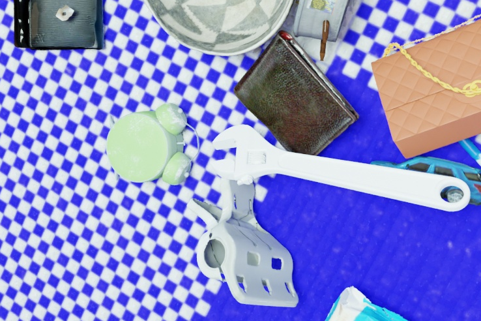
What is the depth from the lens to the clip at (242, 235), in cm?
63.2
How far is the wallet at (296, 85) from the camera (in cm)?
63.4
